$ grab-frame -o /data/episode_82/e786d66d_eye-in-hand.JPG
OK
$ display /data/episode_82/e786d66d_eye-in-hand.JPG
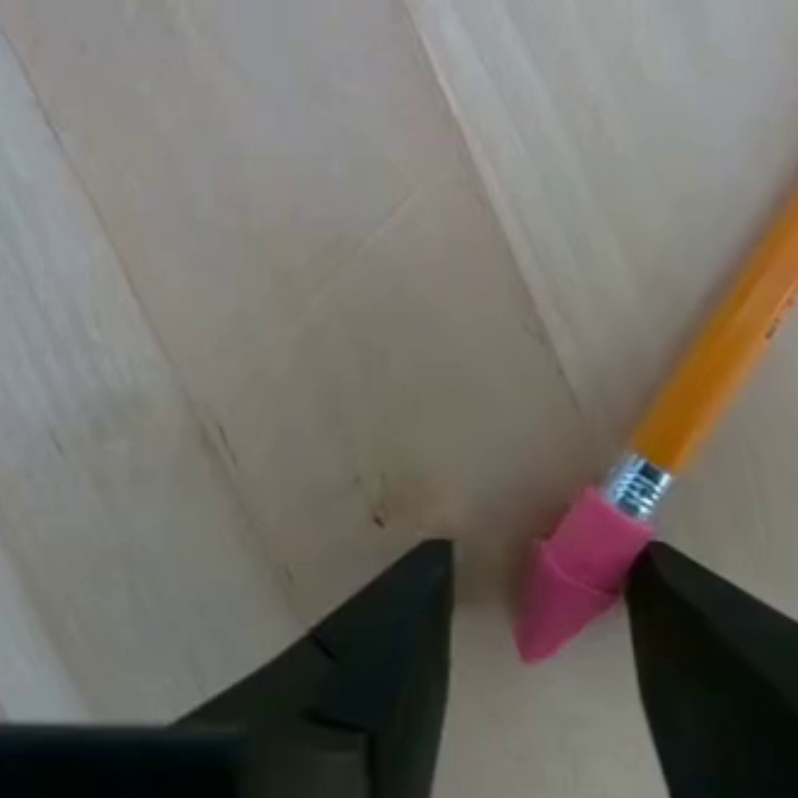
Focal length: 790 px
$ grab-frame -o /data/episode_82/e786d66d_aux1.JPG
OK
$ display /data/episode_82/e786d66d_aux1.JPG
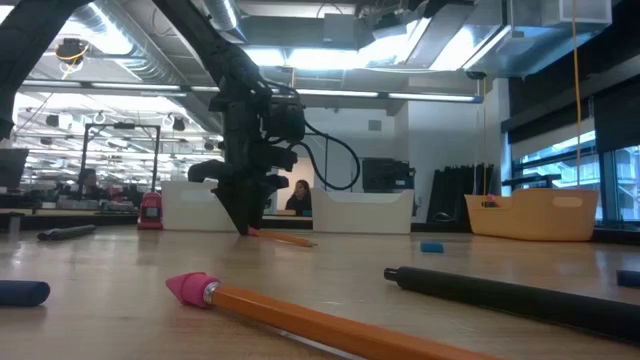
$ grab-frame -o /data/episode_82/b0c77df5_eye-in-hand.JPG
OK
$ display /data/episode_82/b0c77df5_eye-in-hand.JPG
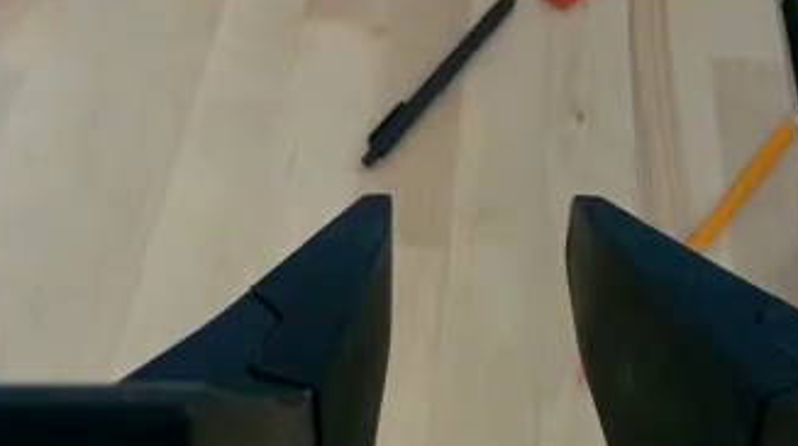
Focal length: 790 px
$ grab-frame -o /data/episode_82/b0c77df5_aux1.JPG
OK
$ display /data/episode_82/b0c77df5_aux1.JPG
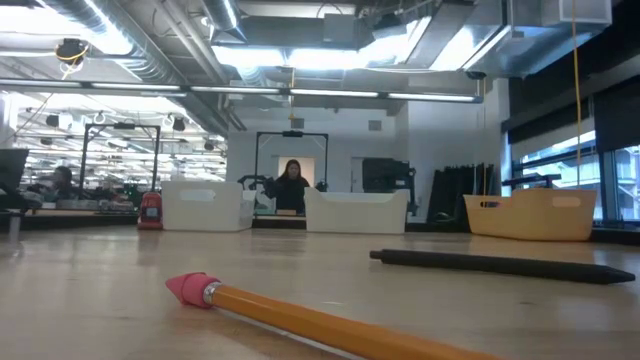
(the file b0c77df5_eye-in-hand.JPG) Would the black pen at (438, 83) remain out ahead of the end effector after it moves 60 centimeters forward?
No.
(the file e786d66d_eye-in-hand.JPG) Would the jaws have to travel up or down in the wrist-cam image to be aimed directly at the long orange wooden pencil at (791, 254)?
Direction: up.
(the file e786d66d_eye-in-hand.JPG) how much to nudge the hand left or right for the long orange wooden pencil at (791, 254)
2.7 centimeters right, approximately.
